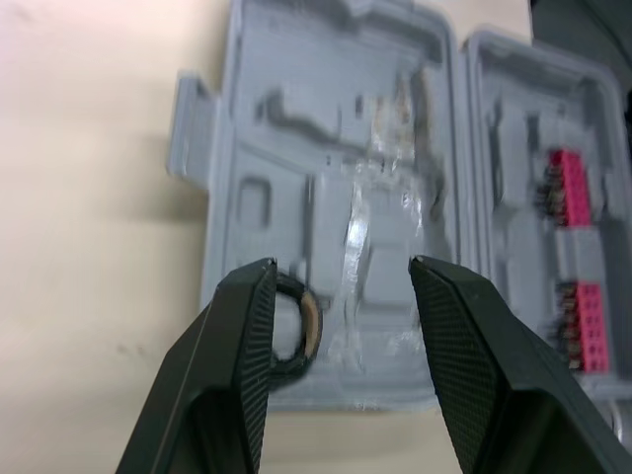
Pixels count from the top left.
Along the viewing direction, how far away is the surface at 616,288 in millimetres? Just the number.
216

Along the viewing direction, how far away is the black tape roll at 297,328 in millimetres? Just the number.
161

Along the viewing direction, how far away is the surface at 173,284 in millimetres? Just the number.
162

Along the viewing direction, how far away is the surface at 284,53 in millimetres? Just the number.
185

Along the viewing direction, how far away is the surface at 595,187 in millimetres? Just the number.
227

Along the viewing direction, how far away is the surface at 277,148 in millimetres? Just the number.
174

